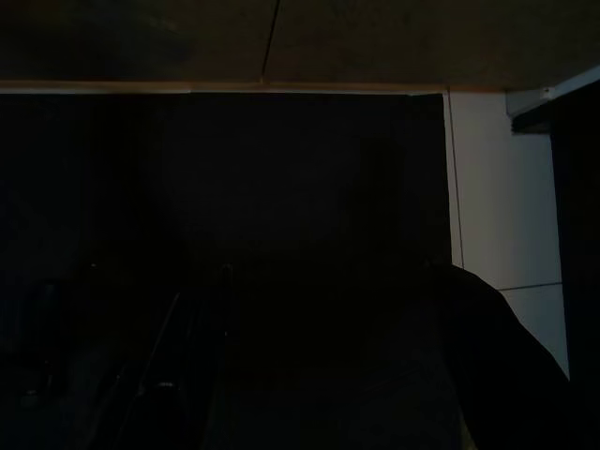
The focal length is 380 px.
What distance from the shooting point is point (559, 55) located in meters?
0.605

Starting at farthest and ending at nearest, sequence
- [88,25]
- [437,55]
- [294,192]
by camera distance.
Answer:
[294,192] > [437,55] > [88,25]

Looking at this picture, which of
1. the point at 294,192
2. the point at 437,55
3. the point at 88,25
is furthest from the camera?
the point at 294,192

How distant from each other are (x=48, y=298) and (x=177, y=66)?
435mm

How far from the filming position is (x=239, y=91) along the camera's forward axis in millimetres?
696

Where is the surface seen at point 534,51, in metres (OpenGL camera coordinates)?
(0.357, 0.248, -0.581)

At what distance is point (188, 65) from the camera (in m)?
0.557

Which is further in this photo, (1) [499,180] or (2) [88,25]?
(1) [499,180]

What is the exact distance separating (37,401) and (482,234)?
878 mm

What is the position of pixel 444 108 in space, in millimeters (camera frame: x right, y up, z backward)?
(304, 224, -801)

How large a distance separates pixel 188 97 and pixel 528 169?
74.0 centimetres

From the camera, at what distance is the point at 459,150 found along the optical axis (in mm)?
810

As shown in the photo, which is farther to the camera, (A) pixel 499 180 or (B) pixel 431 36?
(A) pixel 499 180

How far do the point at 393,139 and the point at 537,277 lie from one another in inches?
18.09

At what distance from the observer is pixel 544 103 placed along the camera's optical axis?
0.759 metres

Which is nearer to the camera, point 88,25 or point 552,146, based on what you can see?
point 88,25

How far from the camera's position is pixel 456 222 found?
804 mm

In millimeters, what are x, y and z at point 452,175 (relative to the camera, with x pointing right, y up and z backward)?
(321, 82, -804)

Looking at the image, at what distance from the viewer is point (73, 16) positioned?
1.386 feet

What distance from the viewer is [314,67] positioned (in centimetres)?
59.3

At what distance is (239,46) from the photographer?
0.515 m

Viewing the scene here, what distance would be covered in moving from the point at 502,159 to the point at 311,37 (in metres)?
0.557

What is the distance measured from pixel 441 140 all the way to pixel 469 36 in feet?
0.971
